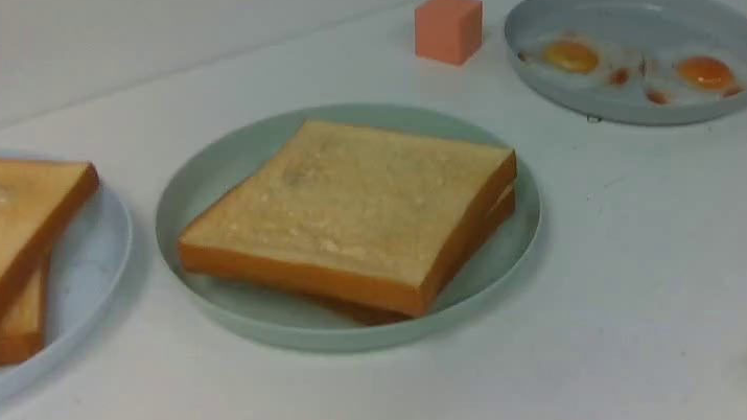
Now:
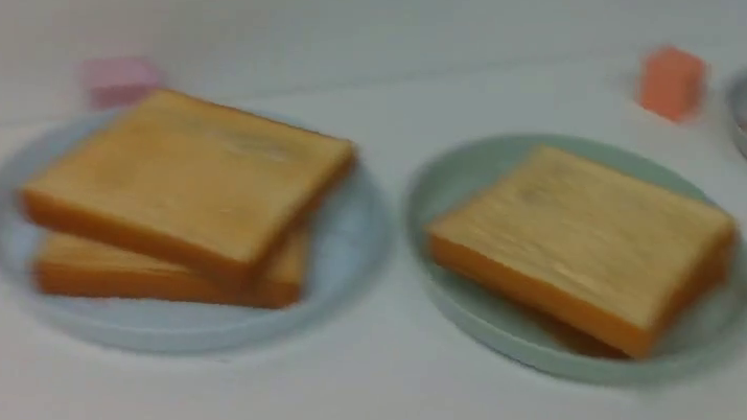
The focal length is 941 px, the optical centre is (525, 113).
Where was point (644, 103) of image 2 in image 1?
[420, 53]
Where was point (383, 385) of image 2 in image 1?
[157, 415]
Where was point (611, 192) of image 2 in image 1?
[378, 153]
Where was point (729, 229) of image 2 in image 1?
[511, 161]
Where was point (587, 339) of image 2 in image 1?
[373, 310]
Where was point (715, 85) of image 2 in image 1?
[490, 21]
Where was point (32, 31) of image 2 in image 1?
out of view
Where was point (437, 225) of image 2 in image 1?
[187, 232]
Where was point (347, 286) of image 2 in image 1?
[101, 319]
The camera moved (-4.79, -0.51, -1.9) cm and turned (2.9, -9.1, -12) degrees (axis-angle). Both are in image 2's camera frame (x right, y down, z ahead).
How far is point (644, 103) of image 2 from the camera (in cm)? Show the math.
In image 1: (420, 53)
Lens distortion: small
Without the rotation = (420, 53) rotated by (-2.9, 9.1, 12) degrees = (579, 96)
Shift in x = 579 - 644 = -65 px
Pixels from centre = 579 - 525 = 54 px
Depth = (focal length * move right - pixels from centre * move ahead) / shift = (941 * (-4.79) - 54 * (-1.9)) / (-65) = (-4507.39 - (-102.6)) / (-65) = -4404.79 / (-65) = 67.8 cm
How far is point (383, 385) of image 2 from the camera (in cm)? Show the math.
In image 1: (157, 415)
Lens distortion: small
Without the rotation = (157, 415) rotated by (-2.9, 9.1, 12) degrees = (259, 385)
Shift in x = 259 - 383 = -124 px
Pixels from centre = 259 - 525 = -266 px
Depth = (focal length * move right - pixels from centre * move ahead) / shift = (941 * (-4.79) - (-266) * (-1.9)) / (-124) = (-4507.39 - 505.4) / (-124) = -5012.79 / (-124) = 40.4 cm
